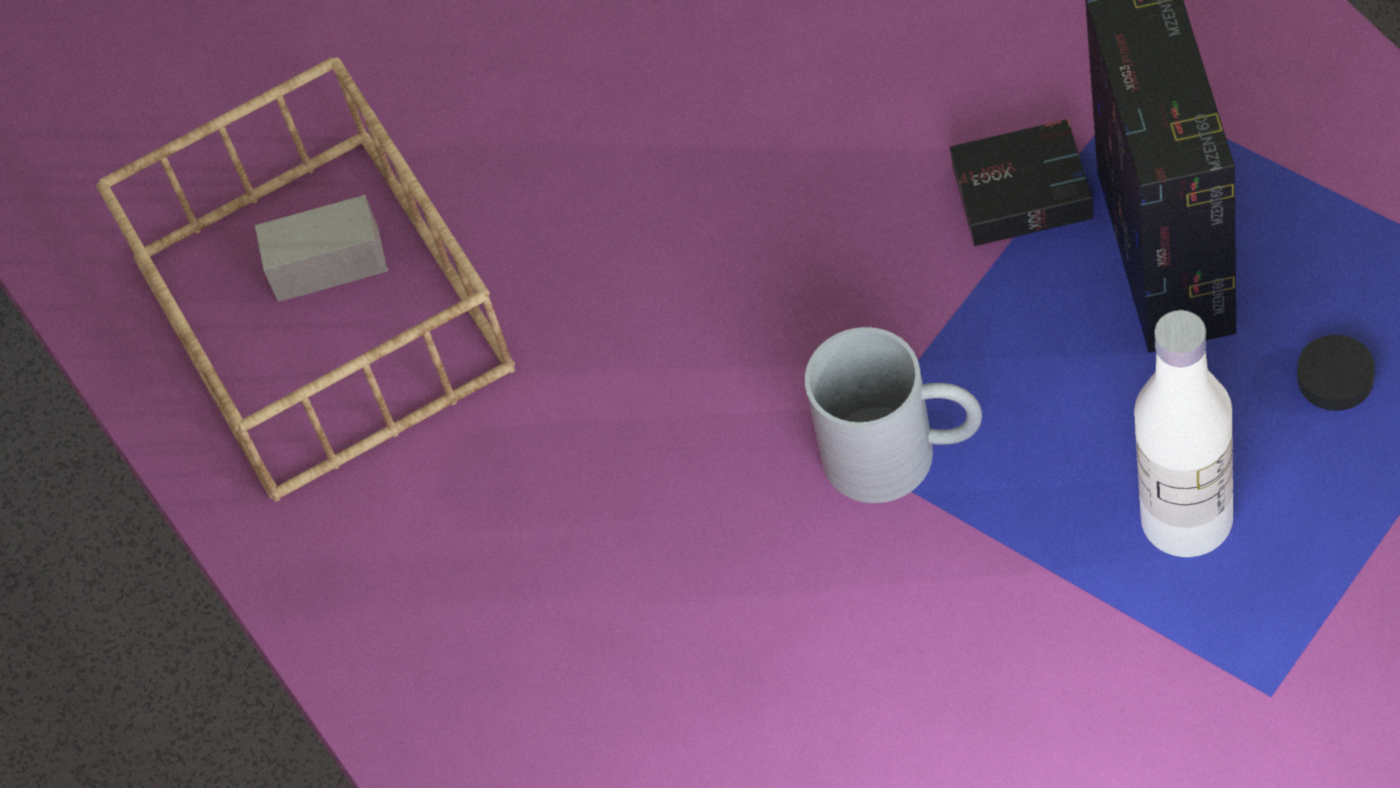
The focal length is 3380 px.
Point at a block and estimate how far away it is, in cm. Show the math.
Location: (321, 248)
Edges: (262, 264), (378, 232)
Size in pixels = √((378 − 262)² + (264 − 232)²) = 120 px
Actual size ≈ 8.5 cm
Depth = focal length × actual size / size in pixels = 3380 × 8.5 / 120 = 239.4 cm
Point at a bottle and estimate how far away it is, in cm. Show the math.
Location: (1184, 444)
Edges: (1136, 434), (1231, 433)
Size in pixels = √((1231 − 1136)² + (434 − 433)²) = 95 px
Actual size ≈ 5.8 cm
Depth = focal length × actual size / size in pixels = 3380 × 5.8 / 95 = 206.4 cm
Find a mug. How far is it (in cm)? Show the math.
Location: (872, 391)
Edges: (814, 352), (929, 467)
Size in pixels = √((929 − 814)² + (467 − 352)²) = 163 px
Actual size ≈ 11.4 cm
Depth = focal length × actual size / size in pixels = 3380 × 11.4 / 163 = 236.4 cm
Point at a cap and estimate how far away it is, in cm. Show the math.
Location: (1335, 372)
Edges: (1297, 372), (1374, 372)
Size in pixels = 1374 − 1297 = 77 px
Actual size ≈ 5.0 cm
Depth = focal length × actual size / size in pixels = 3380 × 5.0 / 77 = 219.5 cm
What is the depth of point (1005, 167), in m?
2.348
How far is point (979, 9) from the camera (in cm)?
245.6
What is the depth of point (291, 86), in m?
2.381
